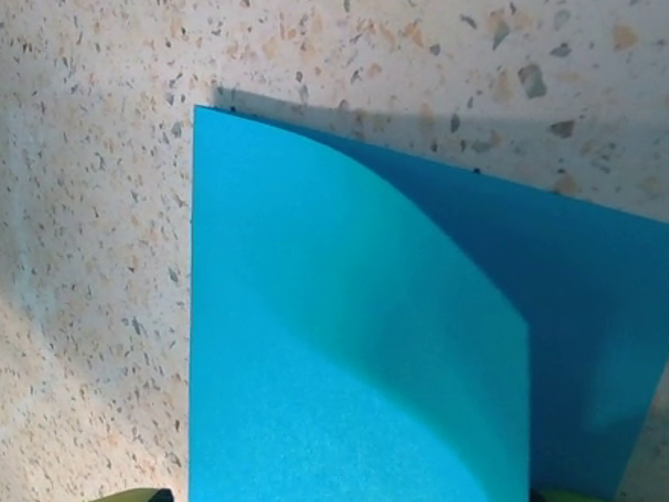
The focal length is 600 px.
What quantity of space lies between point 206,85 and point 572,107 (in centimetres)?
7.8

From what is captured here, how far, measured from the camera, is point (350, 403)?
4.42 inches

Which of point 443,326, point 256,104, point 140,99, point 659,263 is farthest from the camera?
point 140,99

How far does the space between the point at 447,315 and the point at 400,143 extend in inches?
1.12

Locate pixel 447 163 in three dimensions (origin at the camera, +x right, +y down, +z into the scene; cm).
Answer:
(1.7, -1.3, 9.2)

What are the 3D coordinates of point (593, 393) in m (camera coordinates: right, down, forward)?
(0.036, 0.020, 0.080)

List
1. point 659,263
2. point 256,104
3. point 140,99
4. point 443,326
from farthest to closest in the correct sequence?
point 140,99, point 256,104, point 443,326, point 659,263

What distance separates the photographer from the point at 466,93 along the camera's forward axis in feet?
0.289

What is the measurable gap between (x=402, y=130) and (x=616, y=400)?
0.051 m

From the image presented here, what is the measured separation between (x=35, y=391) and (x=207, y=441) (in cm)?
11.7

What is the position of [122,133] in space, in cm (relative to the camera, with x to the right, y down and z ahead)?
(-5.3, -3.0, 15.3)

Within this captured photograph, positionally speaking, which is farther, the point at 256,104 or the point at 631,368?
the point at 256,104

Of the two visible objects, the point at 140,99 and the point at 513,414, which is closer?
the point at 513,414

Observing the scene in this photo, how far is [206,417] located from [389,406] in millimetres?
59

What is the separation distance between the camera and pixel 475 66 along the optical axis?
8.7cm

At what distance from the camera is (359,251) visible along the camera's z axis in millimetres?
104

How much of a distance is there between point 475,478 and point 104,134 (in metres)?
0.125

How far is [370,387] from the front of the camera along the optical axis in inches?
4.25

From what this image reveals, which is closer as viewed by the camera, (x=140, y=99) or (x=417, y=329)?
(x=417, y=329)

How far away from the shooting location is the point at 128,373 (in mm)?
173

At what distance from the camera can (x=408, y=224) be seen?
0.096m

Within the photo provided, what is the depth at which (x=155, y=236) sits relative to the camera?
0.492 ft

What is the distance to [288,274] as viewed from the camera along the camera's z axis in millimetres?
117
